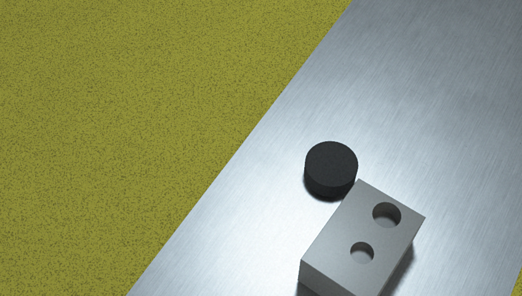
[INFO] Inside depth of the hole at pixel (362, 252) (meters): 0.01
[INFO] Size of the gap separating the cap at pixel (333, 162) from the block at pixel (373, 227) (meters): 0.01
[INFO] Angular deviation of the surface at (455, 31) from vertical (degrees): 90
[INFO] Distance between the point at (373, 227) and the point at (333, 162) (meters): 0.09
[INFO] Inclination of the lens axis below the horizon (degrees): 57
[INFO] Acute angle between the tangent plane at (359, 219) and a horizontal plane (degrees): 0
